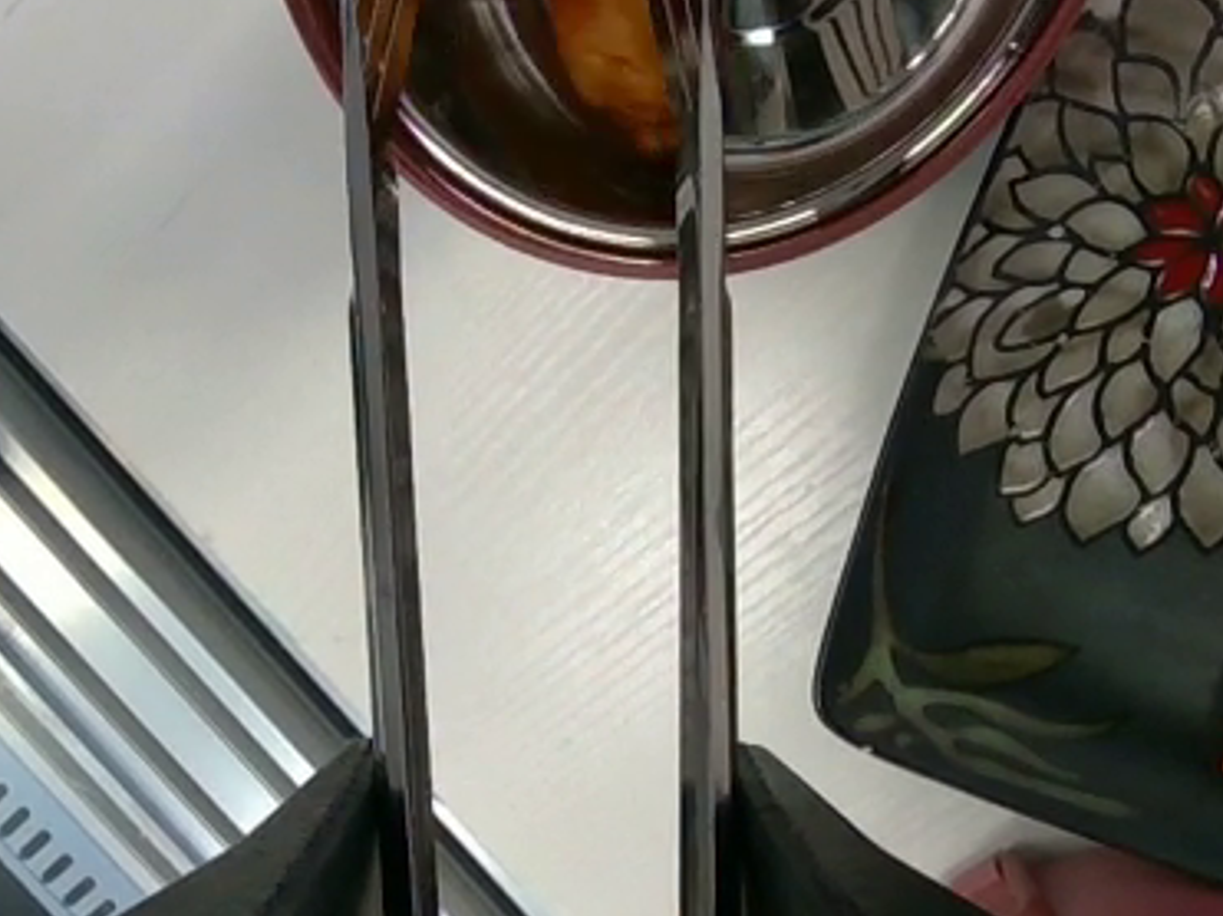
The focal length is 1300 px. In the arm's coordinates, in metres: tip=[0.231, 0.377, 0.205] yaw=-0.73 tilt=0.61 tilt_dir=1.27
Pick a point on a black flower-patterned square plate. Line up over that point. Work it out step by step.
Black flower-patterned square plate: at (1109, 532)
Going straight down, the gripper lands at: (777, 437)
Error right in the picture ≈ 0.080 m
Error up in the picture ≈ -0.017 m
Picture right, in the arm's axes = (cos(yaw), sin(yaw)) = (cos(-0.73), sin(-0.73)) = (0.745, -0.667)
Picture up, in the arm's axes = (-sin(yaw), cos(yaw)) = (0.667, 0.745)
Move = error right · picture right + error up · picture up = 0.080 · (0.745, -0.667) + (-0.017) · (0.667, 0.745) = (0.048, -0.066) m
Goal = tip + move = (0.231, 0.377) + (0.048, -0.066) = (0.279, 0.311) m
Length of the move = √(0.048² + (-0.066)²) = 0.082 m
Already lined up (within 0.02 m)? 0.082 ≥ 0.02, so no
